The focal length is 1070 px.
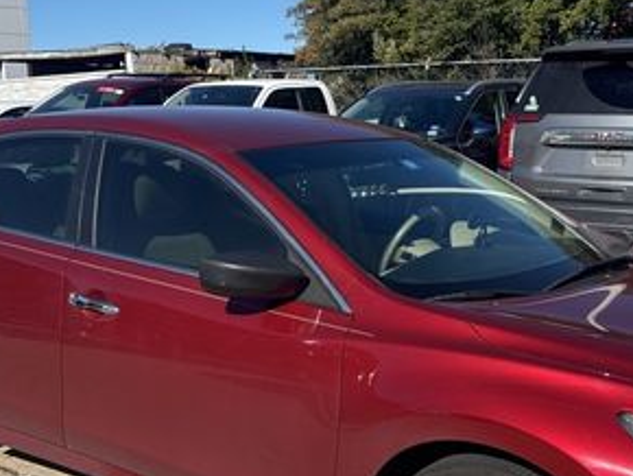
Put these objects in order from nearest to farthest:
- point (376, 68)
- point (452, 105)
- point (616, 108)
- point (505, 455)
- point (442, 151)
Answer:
point (505, 455)
point (442, 151)
point (616, 108)
point (452, 105)
point (376, 68)

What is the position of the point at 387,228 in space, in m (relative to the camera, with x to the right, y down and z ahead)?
(0.23, -0.03, 3.58)

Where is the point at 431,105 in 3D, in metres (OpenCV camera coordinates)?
(1.22, -1.40, 11.64)

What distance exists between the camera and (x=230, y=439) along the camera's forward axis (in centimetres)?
336

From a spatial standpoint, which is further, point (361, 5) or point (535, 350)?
point (361, 5)

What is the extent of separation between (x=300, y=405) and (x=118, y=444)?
88 cm

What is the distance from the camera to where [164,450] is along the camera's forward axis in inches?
141

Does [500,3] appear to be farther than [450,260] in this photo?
Yes

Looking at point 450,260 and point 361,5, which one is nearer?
point 450,260

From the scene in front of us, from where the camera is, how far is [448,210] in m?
3.83

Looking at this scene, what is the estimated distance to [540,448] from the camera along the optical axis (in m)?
2.68

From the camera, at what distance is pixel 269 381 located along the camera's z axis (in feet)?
10.7

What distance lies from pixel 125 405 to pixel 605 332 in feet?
5.41

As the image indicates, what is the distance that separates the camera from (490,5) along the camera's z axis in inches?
882

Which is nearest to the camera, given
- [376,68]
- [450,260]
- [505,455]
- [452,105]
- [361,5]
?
[505,455]

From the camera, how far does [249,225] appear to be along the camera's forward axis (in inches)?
139

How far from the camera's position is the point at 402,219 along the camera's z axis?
3660 mm

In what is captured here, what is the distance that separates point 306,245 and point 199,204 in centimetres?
54

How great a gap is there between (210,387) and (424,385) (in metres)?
0.79

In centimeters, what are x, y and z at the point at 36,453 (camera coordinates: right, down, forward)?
(-110, 84, 414)

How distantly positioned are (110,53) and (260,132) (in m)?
32.3

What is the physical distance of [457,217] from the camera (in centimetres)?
381

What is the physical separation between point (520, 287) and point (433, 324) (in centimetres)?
51
